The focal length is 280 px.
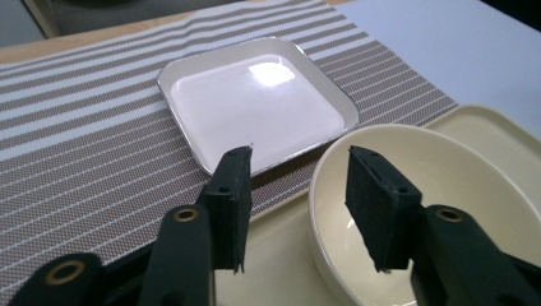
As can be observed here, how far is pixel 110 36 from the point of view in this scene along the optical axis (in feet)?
1.11

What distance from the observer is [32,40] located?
1075 mm

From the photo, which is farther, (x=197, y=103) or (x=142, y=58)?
(x=142, y=58)

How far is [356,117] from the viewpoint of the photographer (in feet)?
0.80

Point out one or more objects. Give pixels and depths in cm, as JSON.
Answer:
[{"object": "bowl", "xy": [445, 191], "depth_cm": 18.1}]

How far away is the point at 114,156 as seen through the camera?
0.723ft

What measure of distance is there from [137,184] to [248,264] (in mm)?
103

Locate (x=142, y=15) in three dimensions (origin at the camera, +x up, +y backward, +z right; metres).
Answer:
(0.706, -1.414, -0.663)

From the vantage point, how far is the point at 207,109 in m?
0.26

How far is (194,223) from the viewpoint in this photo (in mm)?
66

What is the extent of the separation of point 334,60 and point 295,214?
0.20m

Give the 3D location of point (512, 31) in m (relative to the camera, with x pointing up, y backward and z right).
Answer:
(0.179, -0.404, 0.354)

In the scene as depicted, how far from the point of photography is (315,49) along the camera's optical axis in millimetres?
332

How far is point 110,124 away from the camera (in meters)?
0.24

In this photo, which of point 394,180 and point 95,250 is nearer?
point 394,180

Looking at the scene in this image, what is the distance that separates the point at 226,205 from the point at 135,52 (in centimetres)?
29.1

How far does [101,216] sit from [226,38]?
23.6cm

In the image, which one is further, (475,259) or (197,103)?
(197,103)
